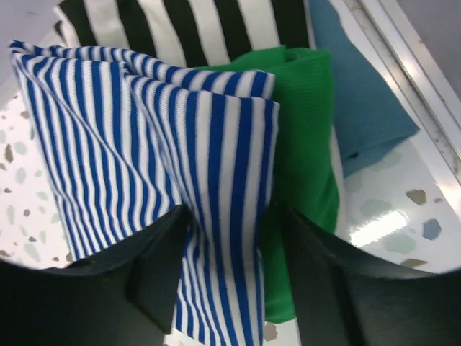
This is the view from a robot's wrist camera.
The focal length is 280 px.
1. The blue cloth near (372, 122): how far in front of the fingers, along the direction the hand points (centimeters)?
About 6.8 cm.
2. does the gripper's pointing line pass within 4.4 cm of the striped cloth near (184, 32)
No.
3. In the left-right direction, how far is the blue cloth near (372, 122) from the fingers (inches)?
3.7 in to the right.
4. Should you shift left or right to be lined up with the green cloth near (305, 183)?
Right.
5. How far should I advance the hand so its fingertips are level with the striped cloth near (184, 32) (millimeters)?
About 107 mm.
